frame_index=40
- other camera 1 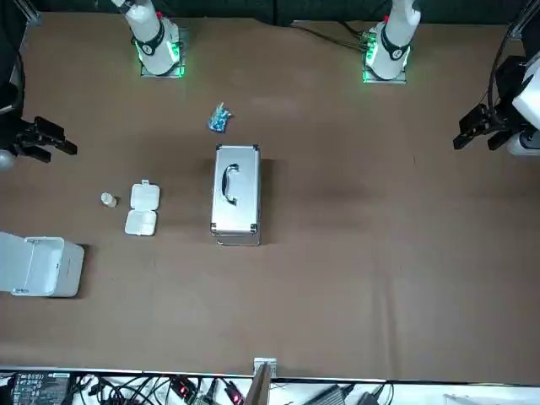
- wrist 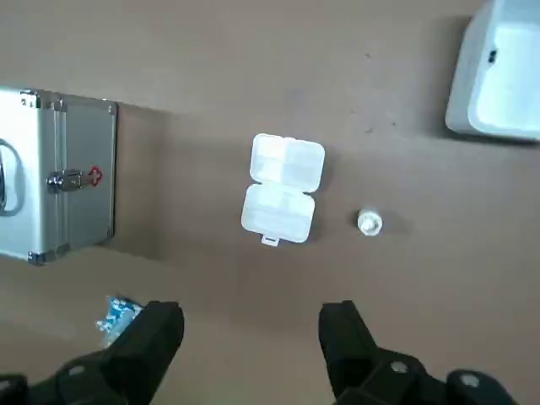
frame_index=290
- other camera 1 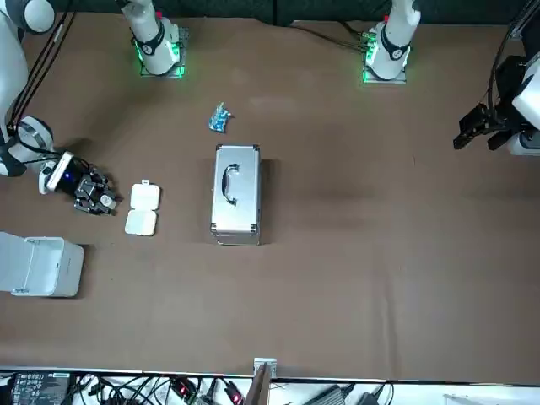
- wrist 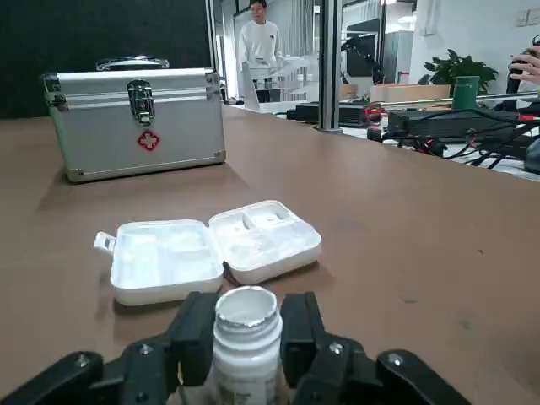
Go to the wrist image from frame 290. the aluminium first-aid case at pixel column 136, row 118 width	152 mm.
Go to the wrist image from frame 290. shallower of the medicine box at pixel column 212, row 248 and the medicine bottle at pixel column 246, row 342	The medicine bottle.
